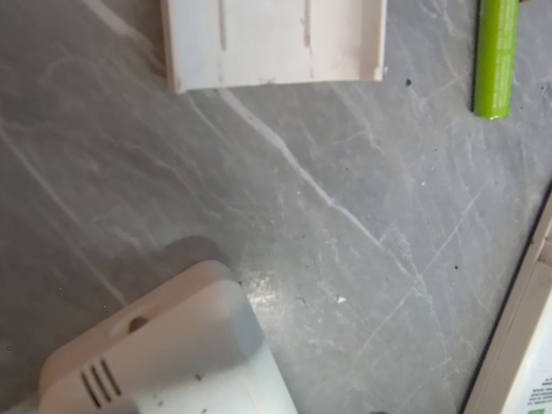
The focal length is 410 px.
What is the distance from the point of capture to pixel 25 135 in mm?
83

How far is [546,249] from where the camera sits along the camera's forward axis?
0.580 feet

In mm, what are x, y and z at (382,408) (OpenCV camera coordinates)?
(42, 76, 167)

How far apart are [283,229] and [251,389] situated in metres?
0.042

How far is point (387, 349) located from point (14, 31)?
0.149m

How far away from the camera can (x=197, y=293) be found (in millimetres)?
96

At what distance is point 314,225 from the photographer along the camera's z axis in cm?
12.6

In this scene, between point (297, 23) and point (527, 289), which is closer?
point (297, 23)

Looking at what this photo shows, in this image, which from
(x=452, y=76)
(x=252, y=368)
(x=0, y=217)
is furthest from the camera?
(x=452, y=76)

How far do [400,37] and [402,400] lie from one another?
0.133 metres

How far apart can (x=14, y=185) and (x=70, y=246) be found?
17mm

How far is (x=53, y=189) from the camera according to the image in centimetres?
8.8

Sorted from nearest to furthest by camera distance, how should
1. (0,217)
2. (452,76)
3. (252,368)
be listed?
(0,217) → (252,368) → (452,76)

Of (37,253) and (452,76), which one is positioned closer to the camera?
(37,253)

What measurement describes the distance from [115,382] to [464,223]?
132 mm

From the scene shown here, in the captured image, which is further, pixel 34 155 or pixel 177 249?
pixel 177 249

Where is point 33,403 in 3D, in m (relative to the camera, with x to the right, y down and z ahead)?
(-0.060, 0.046, 0.099)

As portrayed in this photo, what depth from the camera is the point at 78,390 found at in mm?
88

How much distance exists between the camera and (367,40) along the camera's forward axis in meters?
0.108

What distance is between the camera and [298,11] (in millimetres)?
102

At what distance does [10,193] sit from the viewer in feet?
0.278

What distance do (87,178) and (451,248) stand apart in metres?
0.132

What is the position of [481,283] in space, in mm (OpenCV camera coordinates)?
(86, 30, 176)
